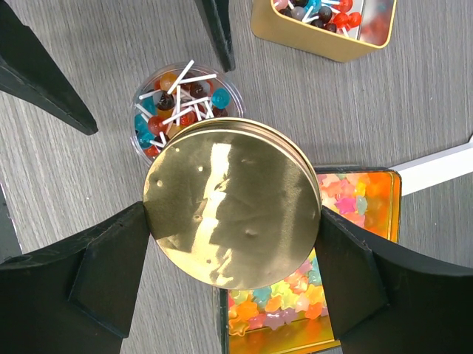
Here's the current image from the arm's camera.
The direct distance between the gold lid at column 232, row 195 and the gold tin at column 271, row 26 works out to 177 millimetres.
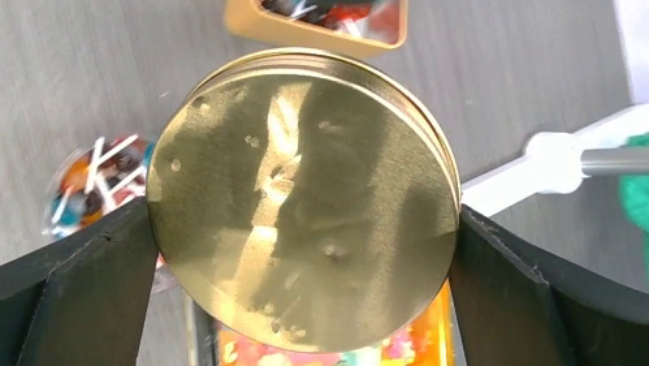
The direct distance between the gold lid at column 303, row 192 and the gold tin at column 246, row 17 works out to 217 millimetres.
